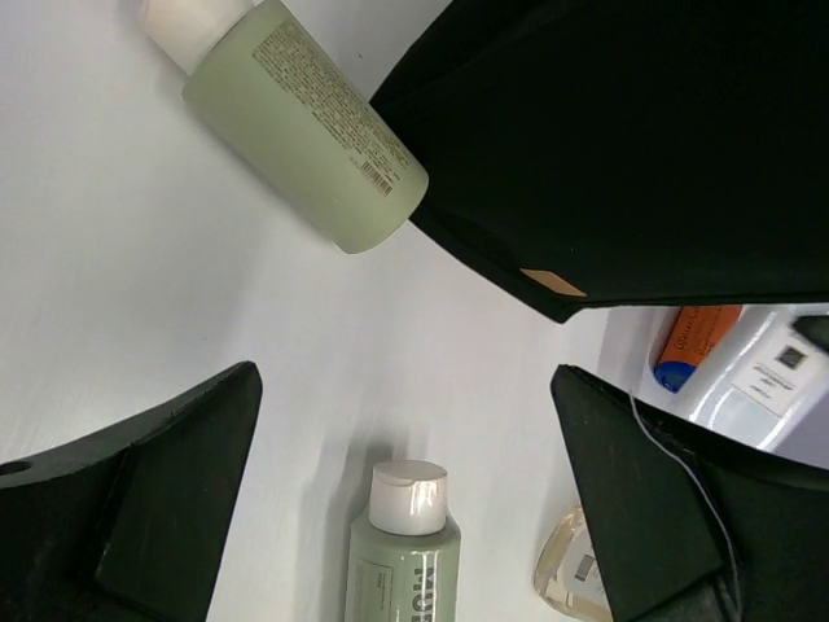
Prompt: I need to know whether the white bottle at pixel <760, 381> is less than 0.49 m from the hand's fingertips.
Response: Yes

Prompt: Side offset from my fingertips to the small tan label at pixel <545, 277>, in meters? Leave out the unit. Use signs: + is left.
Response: -0.098

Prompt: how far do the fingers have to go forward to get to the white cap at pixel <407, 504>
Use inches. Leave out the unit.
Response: 1.0

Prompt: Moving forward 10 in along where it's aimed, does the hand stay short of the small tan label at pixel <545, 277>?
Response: No

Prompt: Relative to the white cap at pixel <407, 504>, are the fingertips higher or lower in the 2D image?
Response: Higher

